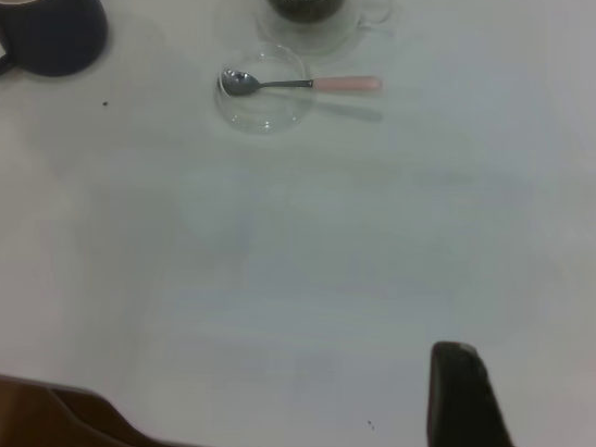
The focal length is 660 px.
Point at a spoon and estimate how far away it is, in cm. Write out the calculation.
Location: (237, 83)
Endpoints: (222, 82), (379, 89)
Size in the image = √((379 - 222)² + (89 - 82)²) = 157 px
Actual size ≈ 13.7 cm
Distance from the camera = focal length · actual size / size in the image = 660 · 13.7 / 157 = 57.6 cm
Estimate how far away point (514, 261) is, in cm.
49.6
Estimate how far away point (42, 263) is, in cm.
50.3
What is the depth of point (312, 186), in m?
0.530
